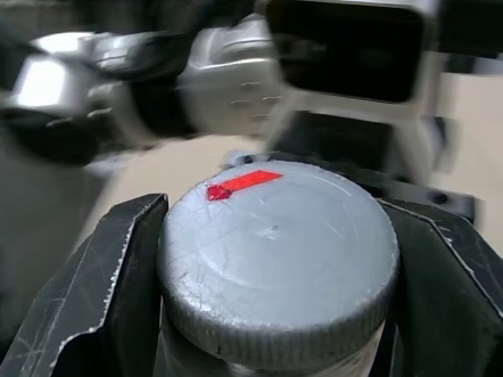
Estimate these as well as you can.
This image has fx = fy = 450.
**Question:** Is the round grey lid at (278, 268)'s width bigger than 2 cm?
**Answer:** yes

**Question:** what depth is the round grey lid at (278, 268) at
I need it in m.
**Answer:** 0.078

